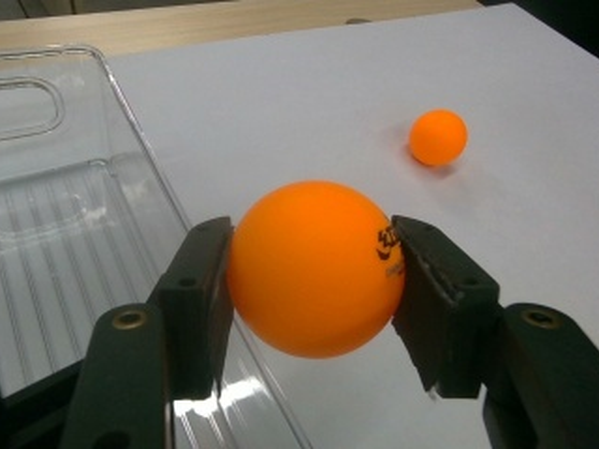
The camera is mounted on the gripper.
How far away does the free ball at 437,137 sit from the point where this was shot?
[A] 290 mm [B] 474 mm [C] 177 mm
A
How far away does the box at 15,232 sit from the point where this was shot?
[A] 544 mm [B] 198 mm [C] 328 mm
B
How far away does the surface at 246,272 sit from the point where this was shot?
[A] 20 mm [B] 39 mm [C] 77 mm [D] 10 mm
C
